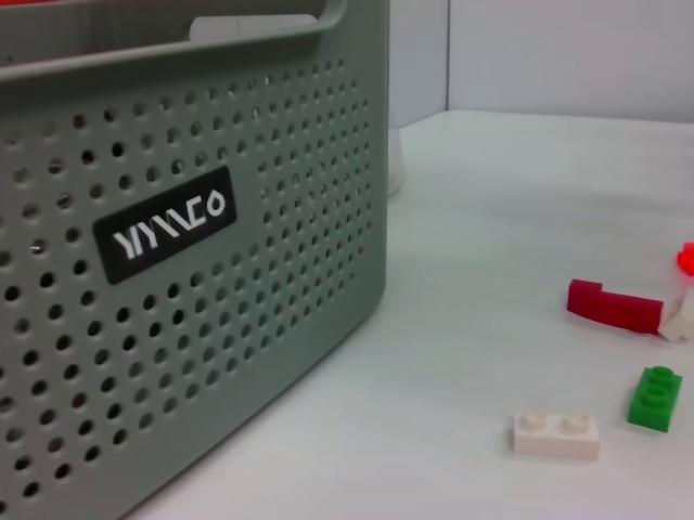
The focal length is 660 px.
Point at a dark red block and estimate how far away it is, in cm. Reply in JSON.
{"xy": [615, 307], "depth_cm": 34.9}
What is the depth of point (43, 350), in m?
0.193
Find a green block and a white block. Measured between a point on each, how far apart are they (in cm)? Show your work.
Green block: at (656, 398), depth ≈ 27.2 cm
White block: at (555, 434), depth ≈ 25.9 cm
Offset in the image plane ≈ 4.7 cm
Depth offset = 27.2 - 25.9 = 1.3 cm
Distance = sqrt(offset in the image plane^2 + depth offset^2) = sqrt(4.7^2 + 1.3^2) = 4.9 cm
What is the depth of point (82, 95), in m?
0.186
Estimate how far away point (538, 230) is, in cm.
48.6
